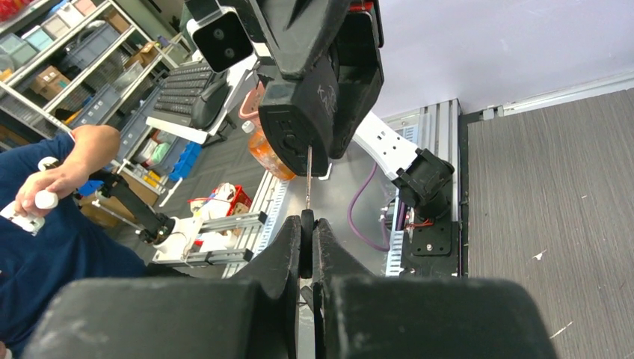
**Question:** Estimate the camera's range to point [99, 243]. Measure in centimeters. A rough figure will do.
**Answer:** 90 centimeters.

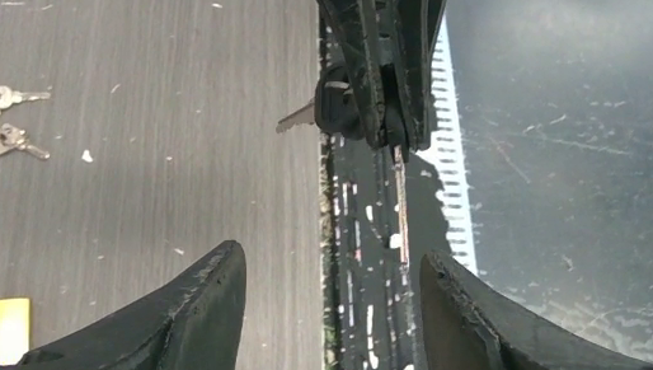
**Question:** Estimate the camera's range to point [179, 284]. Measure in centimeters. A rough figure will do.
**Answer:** 11 centimeters.

